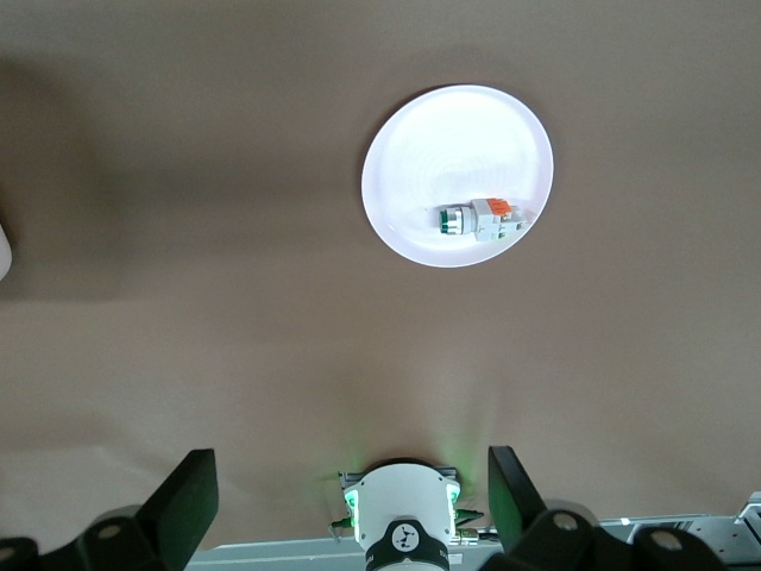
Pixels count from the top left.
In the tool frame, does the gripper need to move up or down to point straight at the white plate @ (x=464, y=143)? Move the gripper up.
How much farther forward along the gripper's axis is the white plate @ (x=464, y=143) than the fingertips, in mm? About 292 mm along the axis.
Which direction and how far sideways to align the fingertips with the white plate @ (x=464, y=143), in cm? 9.1 cm right.
